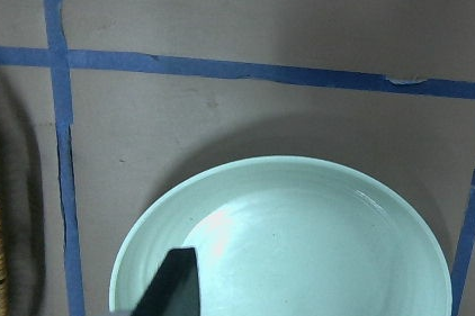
up or down in the cam view to aim at the plate near column 324, row 281
Down
Forward distance along the approach axis, fingertips to the plate near column 324, row 281? Say it as you would aloud.
Fifteen centimetres
